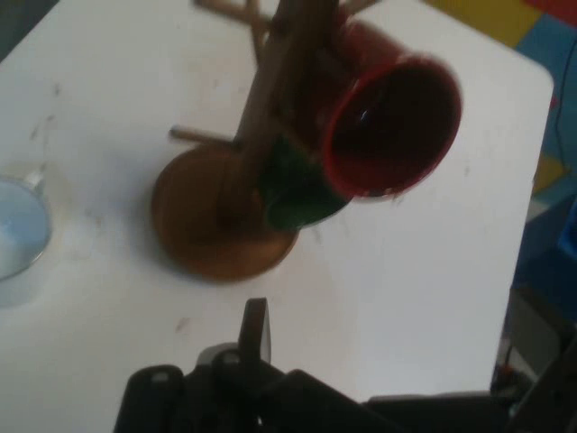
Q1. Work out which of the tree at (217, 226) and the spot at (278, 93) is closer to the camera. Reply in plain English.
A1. The spot at (278, 93) sits closer.

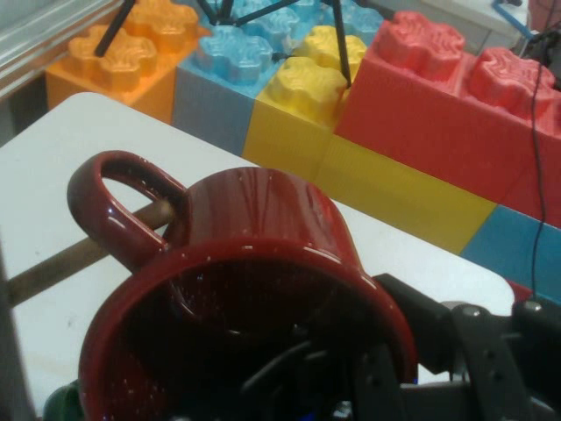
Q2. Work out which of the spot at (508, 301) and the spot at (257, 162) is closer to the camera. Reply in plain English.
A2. The spot at (508, 301) sits closer.

